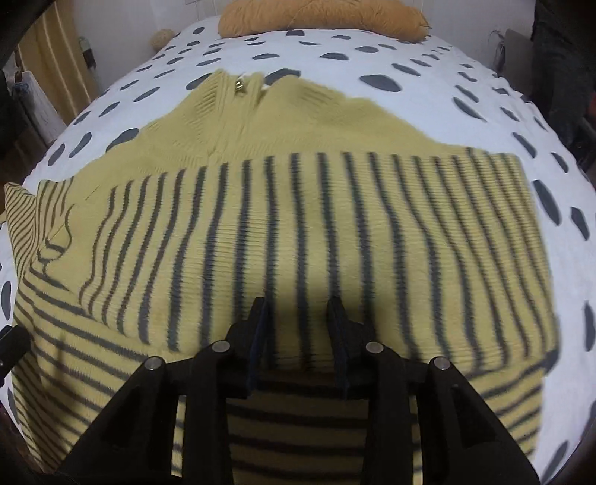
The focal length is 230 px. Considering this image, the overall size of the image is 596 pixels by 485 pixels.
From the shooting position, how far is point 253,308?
4.01 inches

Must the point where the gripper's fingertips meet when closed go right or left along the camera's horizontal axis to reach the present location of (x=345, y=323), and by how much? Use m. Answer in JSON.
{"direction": "right", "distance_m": 0.020}

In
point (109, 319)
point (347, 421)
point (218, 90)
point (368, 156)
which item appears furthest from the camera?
point (218, 90)

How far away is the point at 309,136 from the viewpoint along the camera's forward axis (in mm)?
171

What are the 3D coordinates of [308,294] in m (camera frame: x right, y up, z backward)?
(0.007, -0.024, -0.112)

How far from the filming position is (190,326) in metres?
0.11

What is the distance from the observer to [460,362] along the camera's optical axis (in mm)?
85

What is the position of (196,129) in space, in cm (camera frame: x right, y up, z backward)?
(-10.0, 11.7, -19.6)

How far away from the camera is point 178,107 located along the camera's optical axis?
8.65 inches

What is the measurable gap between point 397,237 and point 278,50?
51.8 cm

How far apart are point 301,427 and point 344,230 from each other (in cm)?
10.6

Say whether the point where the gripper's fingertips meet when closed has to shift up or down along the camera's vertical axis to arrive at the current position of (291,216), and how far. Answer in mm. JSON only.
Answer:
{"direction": "up", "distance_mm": 53}

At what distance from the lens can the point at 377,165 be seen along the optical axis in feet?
0.48

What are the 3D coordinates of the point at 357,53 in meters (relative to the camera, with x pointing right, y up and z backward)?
(0.137, 0.420, -0.359)

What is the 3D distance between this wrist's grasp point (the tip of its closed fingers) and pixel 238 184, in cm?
8.9

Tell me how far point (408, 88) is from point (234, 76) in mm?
248

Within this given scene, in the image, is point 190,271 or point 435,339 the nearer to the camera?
point 435,339

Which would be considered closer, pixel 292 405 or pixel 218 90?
pixel 292 405

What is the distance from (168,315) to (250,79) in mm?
261

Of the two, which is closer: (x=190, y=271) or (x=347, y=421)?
(x=347, y=421)

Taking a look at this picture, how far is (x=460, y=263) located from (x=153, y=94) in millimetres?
528

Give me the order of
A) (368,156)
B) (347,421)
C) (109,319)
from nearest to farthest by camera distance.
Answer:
1. (347,421)
2. (109,319)
3. (368,156)

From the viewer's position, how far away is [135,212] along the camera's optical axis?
15.0 centimetres

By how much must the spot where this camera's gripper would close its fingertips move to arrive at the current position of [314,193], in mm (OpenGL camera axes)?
(11, 68, -9)

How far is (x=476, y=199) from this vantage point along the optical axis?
0.412 ft

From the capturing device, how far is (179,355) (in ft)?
0.34

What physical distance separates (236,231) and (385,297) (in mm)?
89
